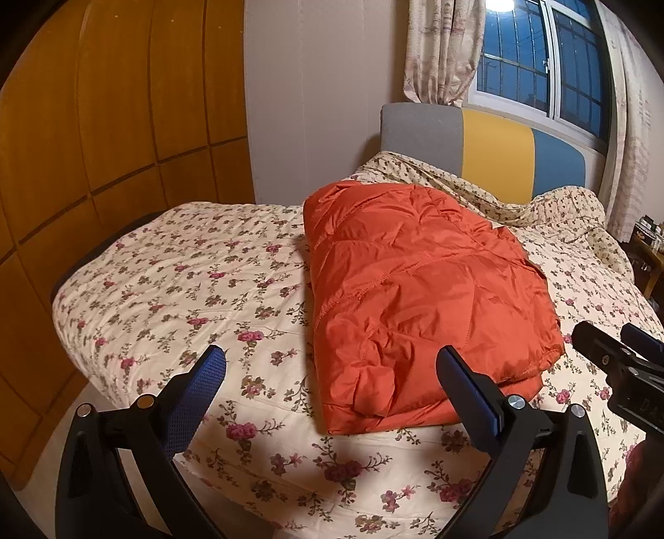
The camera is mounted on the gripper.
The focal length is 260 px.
(1) Between the orange puffer jacket at [419, 290] and the spot at pixel [385, 491], what's the distance?
a: 8 cm
b: 18 cm
Solution: b
(2) Between the spot at pixel [260, 174] and the floral bedspread at [187, 282], what's the distance?
a: 74 cm
b: 160 cm
Solution: b
(3) Between the spot at pixel [406, 320] and the spot at pixel [548, 281], what's the distance?
a: 43 cm
b: 23 cm
Solution: a
(4) Between the spot at pixel [426, 234] and the spot at pixel [362, 142], what's the distance?
a: 192 cm
b: 137 cm
c: 270 cm
Solution: b
(5) Give me the difference in range between the floral bedspread at [187, 282] and the orange puffer jacket at [419, 290], the first being farther.
a: 18 cm
b: 8 cm
Solution: a
